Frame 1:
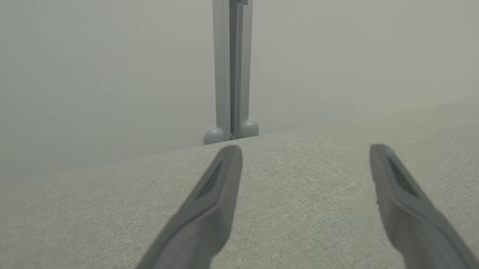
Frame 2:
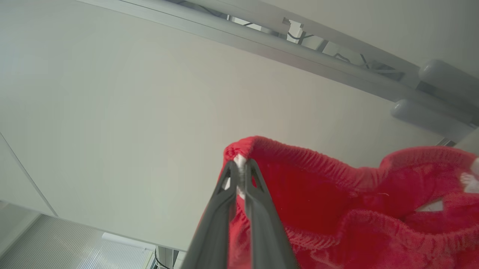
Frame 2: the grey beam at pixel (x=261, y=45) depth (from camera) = 324 millimetres
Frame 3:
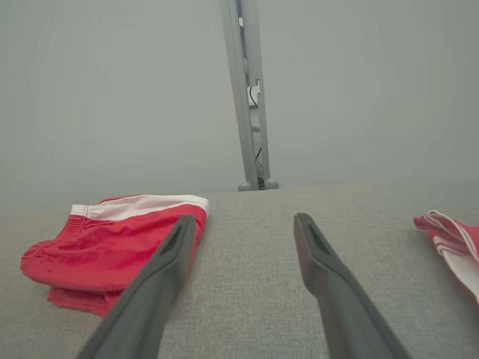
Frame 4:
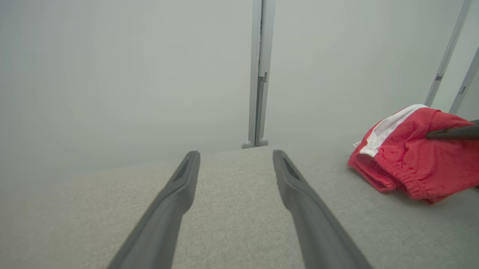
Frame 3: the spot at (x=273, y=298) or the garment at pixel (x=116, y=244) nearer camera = The spot at (x=273, y=298)
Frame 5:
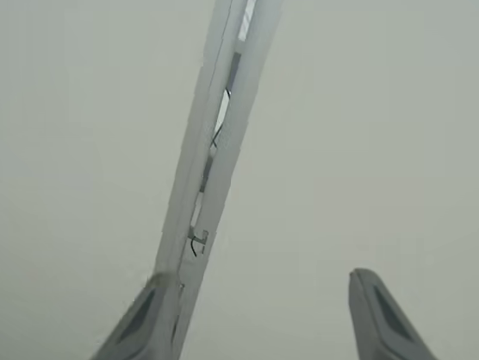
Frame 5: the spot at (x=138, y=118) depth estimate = 607 millimetres
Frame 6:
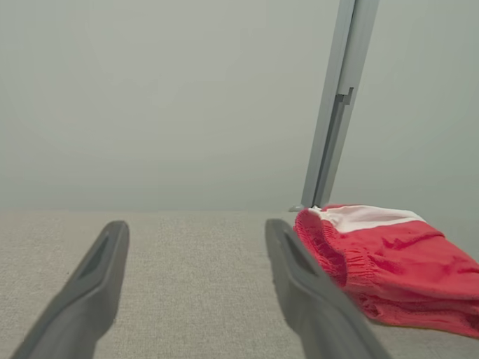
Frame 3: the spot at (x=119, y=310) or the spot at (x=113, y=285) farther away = The spot at (x=113, y=285)
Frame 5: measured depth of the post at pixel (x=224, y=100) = 593 millimetres
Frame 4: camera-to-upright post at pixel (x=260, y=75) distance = 657 millimetres
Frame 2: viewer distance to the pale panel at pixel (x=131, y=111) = 454 millimetres
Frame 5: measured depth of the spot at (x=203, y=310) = 626 millimetres
